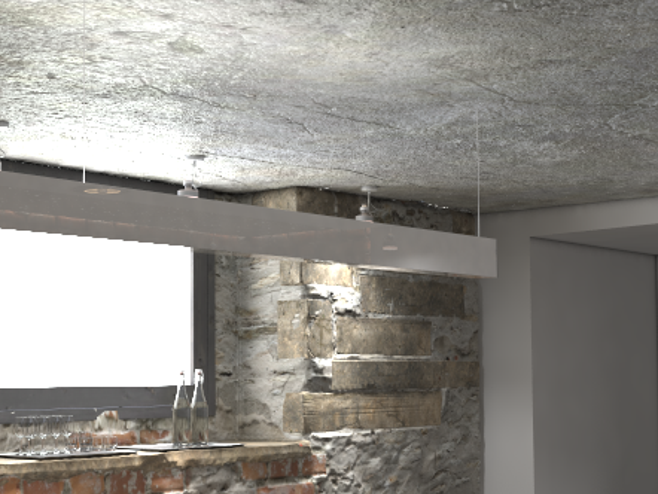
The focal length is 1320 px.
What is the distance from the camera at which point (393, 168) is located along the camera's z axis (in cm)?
516

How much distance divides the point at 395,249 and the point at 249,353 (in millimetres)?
2315

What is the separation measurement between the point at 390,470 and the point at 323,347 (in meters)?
0.72

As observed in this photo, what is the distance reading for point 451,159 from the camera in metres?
4.96

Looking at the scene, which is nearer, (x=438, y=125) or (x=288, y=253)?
(x=288, y=253)

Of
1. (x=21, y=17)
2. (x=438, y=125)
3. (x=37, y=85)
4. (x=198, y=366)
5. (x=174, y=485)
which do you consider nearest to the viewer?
(x=21, y=17)

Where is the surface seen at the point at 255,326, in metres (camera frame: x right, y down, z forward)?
(-0.32, 0.35, 5.70)

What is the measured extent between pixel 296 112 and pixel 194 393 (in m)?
1.51

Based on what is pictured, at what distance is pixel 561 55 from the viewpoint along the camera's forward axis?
3374mm

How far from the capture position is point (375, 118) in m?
4.15

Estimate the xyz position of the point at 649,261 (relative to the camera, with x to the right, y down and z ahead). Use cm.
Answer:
(179, 8, 742)

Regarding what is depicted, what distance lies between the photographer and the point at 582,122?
14.0 feet

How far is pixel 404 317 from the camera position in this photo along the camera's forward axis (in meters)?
6.06

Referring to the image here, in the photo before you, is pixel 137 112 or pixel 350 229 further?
pixel 137 112

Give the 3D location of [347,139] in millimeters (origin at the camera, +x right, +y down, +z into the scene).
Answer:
(63, -366, 4508)

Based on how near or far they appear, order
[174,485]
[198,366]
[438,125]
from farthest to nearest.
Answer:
1. [198,366]
2. [174,485]
3. [438,125]

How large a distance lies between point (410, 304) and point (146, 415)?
1.44 m

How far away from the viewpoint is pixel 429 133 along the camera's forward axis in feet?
14.5

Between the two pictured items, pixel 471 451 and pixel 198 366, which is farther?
pixel 471 451

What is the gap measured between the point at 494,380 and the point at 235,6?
154 inches

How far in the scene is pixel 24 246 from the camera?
193 inches

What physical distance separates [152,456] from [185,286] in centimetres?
97

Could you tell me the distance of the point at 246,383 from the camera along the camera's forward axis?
5.69 meters
